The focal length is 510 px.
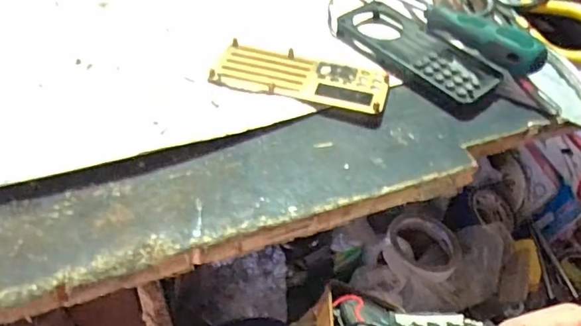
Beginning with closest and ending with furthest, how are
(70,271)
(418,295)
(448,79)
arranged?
1. (70,271)
2. (448,79)
3. (418,295)

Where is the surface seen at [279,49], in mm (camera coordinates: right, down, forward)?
(-7, -74, 336)

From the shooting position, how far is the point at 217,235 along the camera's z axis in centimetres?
23.6

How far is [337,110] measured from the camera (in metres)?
0.299

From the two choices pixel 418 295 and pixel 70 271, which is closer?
pixel 70 271

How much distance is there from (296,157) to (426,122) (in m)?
0.084

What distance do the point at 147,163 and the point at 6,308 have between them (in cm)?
9.0

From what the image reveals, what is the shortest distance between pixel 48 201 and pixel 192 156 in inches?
2.80

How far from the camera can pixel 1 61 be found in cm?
30.4

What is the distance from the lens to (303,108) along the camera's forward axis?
29.6 centimetres

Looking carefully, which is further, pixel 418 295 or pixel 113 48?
pixel 418 295

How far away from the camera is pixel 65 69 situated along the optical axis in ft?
0.998

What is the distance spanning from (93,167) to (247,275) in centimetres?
13.6

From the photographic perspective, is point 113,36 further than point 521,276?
No

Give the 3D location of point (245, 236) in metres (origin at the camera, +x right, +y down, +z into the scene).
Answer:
(-0.021, 0.035, 0.242)

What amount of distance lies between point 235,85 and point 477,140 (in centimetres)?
14.5

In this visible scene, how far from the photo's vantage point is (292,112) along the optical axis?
29.4 centimetres

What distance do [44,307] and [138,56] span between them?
16.5 cm

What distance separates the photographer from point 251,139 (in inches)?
11.00

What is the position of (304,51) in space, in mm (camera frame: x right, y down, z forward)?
(9, -73, 335)

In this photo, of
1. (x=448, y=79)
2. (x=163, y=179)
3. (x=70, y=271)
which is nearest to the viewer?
(x=70, y=271)

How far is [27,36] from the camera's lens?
1.059ft

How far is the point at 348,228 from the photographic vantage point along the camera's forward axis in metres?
0.389
